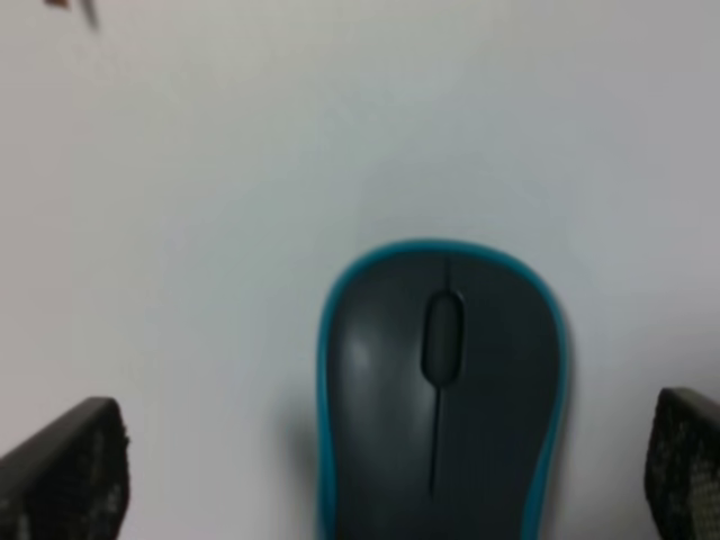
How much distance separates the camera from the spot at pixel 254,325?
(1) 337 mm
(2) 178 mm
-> (2) 178 mm
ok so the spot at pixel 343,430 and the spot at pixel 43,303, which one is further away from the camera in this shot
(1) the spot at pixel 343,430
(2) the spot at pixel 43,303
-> (2) the spot at pixel 43,303
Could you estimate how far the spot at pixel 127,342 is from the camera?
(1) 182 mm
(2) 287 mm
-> (1) 182 mm
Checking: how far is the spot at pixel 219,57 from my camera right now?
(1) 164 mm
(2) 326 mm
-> (1) 164 mm
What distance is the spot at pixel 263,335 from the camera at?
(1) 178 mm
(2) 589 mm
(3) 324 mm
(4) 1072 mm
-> (1) 178 mm
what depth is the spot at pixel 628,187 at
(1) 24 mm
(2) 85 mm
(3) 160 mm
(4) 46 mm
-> (3) 160 mm
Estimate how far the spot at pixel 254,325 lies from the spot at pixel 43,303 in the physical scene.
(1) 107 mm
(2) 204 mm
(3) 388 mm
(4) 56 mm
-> (4) 56 mm
